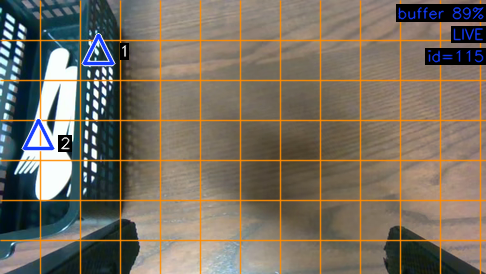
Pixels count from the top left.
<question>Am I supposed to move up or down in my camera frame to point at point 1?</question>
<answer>Direction: up.</answer>
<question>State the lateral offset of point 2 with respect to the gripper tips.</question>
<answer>For point 2: 10 inches to the left.</answer>
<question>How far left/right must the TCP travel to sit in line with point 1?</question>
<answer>Close to 7 inches to the left.</answer>
